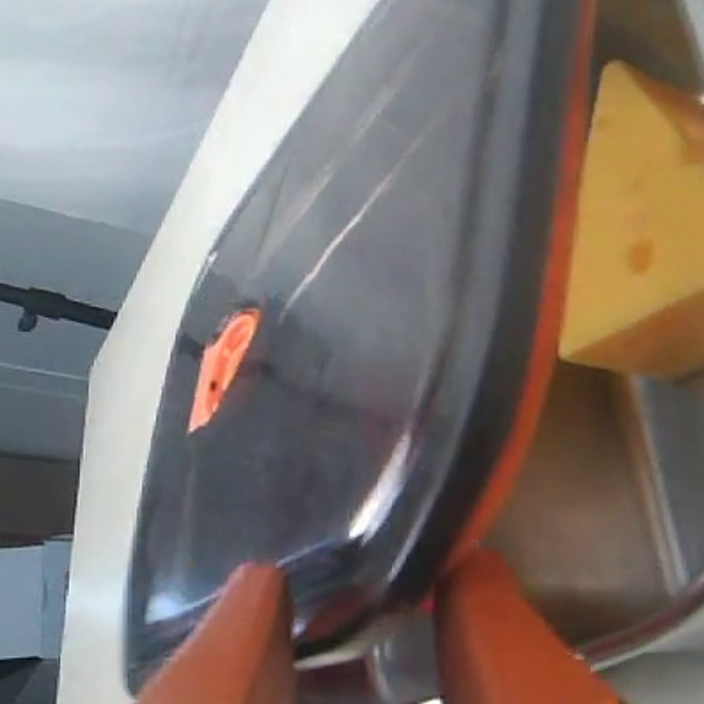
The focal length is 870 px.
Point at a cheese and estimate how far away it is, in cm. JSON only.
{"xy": [657, 213], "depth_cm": 18.0}
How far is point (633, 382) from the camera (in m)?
0.21
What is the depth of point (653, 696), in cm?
19.2
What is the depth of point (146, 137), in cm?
78.6
